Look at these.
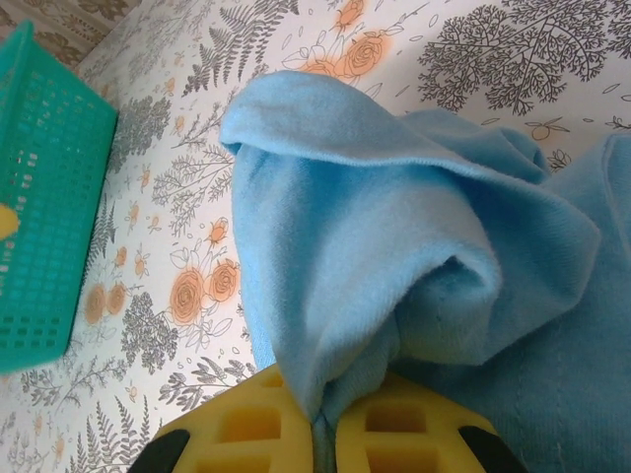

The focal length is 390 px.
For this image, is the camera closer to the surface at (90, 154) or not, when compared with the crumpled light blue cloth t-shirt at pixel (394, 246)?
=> no
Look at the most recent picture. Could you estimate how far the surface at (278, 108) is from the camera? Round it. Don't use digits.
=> ten centimetres
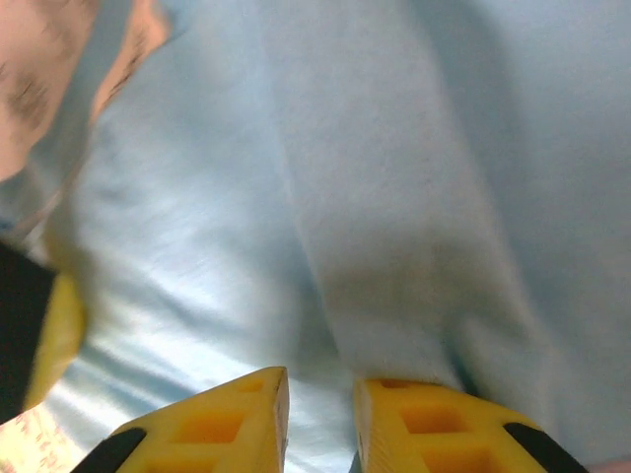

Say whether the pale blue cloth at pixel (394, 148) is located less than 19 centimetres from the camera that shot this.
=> yes
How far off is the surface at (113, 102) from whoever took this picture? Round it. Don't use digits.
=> eleven centimetres
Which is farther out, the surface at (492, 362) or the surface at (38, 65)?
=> the surface at (38, 65)
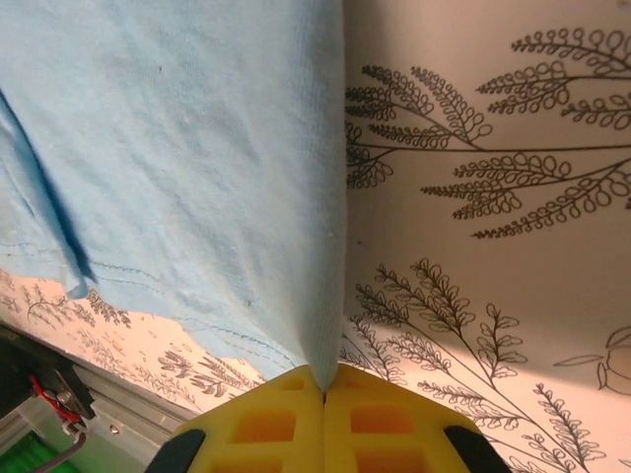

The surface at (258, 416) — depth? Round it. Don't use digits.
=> seven centimetres
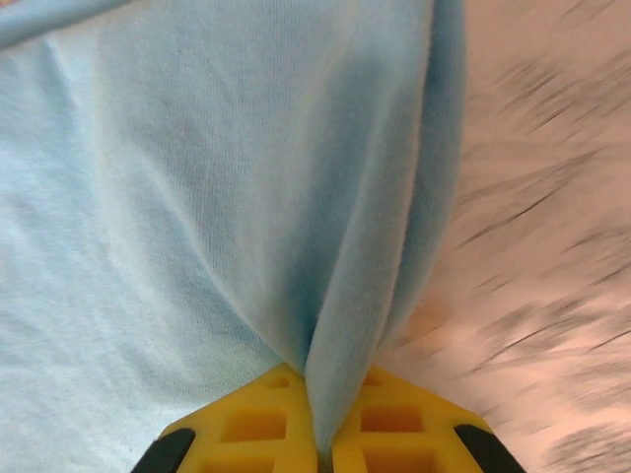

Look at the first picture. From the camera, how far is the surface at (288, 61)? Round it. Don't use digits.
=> twenty-eight centimetres
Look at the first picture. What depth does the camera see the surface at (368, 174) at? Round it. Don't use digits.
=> eight centimetres
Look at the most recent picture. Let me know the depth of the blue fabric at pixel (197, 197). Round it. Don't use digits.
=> eleven centimetres
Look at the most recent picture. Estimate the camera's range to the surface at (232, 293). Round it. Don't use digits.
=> eleven centimetres
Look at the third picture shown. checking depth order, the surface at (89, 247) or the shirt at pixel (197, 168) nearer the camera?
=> the shirt at pixel (197, 168)
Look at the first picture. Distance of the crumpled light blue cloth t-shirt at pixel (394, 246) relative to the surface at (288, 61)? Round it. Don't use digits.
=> twenty-five centimetres
